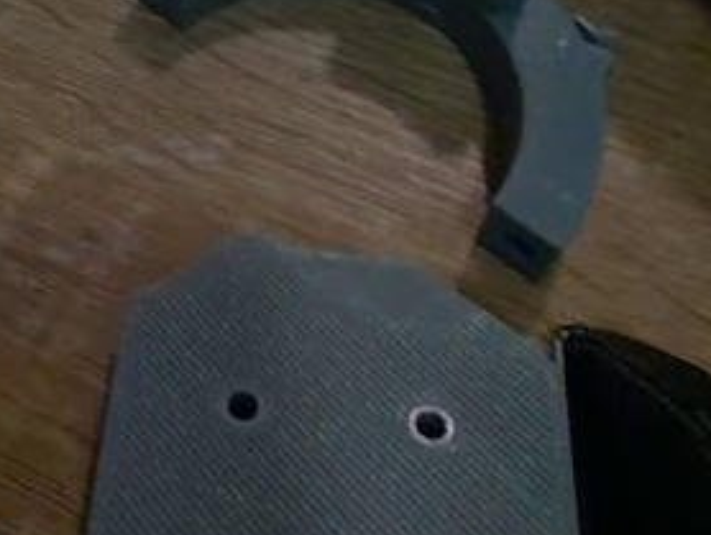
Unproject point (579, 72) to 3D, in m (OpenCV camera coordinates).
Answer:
(0.025, -0.022, 0.124)

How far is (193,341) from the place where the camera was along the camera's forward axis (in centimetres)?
9.4

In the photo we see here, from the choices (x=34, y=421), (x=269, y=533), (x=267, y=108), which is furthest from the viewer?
(x=267, y=108)

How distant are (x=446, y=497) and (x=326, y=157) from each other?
0.05m

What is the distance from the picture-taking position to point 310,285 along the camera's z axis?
99 mm

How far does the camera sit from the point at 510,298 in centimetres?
12.0

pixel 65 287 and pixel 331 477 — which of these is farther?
pixel 65 287

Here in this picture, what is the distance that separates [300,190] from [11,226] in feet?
0.11

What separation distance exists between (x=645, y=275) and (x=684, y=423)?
32 mm

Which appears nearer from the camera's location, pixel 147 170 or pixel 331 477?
pixel 331 477

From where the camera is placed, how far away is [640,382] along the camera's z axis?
3.97 inches

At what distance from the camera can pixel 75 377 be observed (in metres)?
0.11

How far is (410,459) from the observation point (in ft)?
0.30

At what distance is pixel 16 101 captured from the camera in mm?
126

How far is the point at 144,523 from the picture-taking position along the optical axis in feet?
0.28

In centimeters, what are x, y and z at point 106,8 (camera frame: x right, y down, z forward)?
(-3.3, -3.4, 13.4)

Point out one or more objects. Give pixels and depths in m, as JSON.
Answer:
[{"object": "grey curved plastic bracket", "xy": [407, 1], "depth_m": 0.137}]
